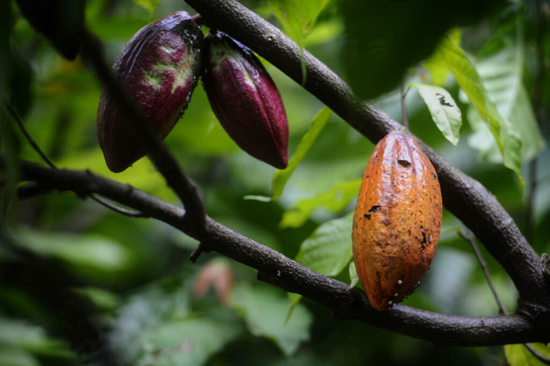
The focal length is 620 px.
Determine the physical width of the purple cacao pod at pixel (151, 85). (Unit: cm) Leave out the unit.
7.9
I'd like to know the width of the ripe cocoa pod at pixel (396, 220). (Unit: cm) Leave out the unit.
8.0
At what distance from the camera does the green leaf at pixel (483, 105) appear (cm)? Leave out the unit.
70.5
Tell me how long the ripe cocoa pod at pixel (396, 220) is, end to end. (Unit: cm) Leave out the unit.
15.8
